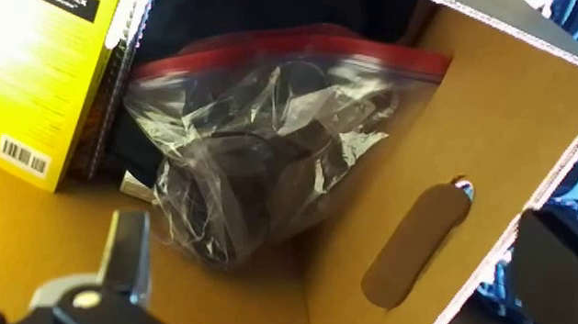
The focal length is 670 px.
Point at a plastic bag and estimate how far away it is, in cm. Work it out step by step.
Location: (264, 106)
Edges: (156, 179), (444, 56)
Apparent size = sqrt((444 - 156)^2 + (179 - 56)^2) = 313 px
Physical size: about 25.1 cm
Distance = focal length * physical size / apparent size = 670 * 25.1 / 313 = 53.7 cm
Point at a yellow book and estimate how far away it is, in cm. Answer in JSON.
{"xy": [23, 28], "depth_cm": 50.0}
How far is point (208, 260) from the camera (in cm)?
59.0
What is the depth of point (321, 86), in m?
0.54
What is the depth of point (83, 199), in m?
0.60
